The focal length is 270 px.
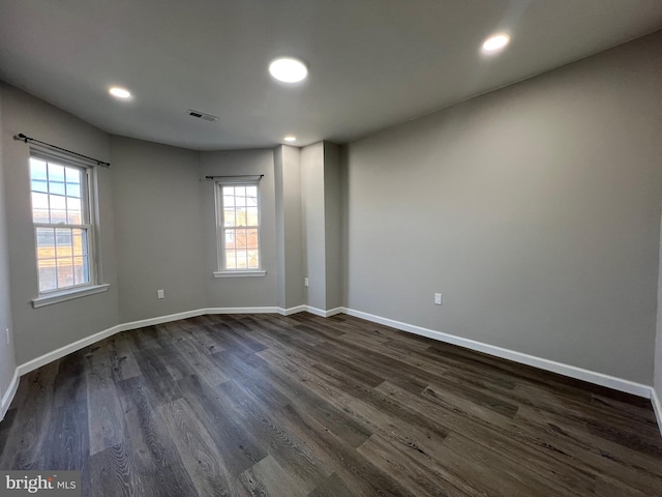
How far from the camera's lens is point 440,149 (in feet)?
9.59

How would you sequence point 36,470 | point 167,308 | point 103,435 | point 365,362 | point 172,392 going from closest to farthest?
point 36,470 < point 103,435 < point 172,392 < point 365,362 < point 167,308

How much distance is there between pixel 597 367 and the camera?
2.11m

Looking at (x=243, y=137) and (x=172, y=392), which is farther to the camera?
(x=243, y=137)

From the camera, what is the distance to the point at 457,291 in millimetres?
2861

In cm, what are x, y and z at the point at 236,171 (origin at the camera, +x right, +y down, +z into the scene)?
(-145, -118, 408)

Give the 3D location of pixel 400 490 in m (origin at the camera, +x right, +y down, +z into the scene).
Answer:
(0.34, 1.17, 1.29)

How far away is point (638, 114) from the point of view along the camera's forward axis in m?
1.90

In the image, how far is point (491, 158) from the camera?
2570 millimetres

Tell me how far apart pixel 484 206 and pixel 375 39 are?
1785 mm

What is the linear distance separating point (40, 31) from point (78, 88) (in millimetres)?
758

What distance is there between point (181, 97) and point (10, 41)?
101 centimetres

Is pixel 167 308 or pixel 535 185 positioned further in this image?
pixel 167 308

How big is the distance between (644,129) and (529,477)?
7.88 ft

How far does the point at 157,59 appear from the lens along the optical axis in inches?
75.7

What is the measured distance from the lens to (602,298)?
2.07 meters

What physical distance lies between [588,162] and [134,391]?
13.2ft

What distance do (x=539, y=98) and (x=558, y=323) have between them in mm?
1923

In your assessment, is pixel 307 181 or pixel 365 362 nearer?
pixel 365 362

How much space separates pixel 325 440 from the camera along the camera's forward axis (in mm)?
1599

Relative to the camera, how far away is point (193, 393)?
2.09 meters

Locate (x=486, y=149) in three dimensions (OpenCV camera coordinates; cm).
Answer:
(152, -96, 260)

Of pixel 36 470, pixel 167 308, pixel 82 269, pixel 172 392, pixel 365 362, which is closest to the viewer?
pixel 36 470
